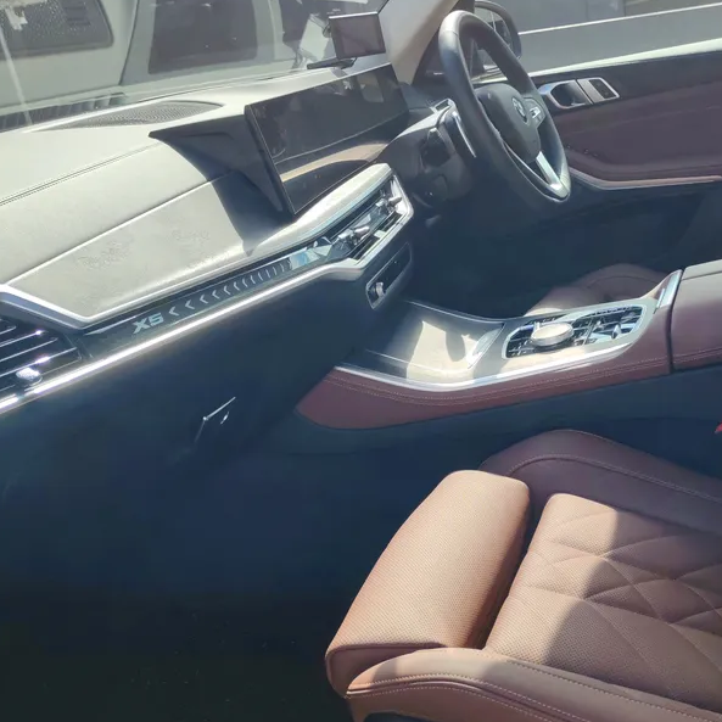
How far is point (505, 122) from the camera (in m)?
1.72
